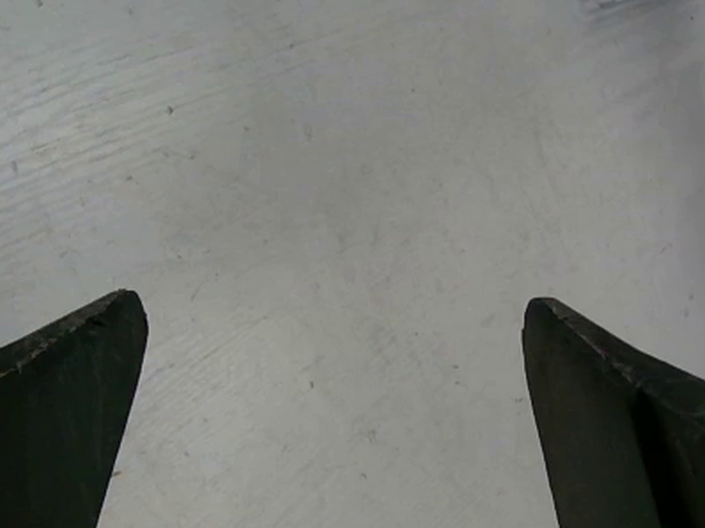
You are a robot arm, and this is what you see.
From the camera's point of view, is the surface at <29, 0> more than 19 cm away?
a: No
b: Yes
b
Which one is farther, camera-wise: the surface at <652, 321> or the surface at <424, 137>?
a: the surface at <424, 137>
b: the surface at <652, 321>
b
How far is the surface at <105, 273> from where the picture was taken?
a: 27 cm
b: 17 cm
a
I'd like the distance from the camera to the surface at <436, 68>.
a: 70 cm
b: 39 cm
b
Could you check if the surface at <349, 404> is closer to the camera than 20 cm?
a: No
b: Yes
a
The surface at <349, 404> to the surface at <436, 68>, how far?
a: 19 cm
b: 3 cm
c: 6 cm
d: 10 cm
a
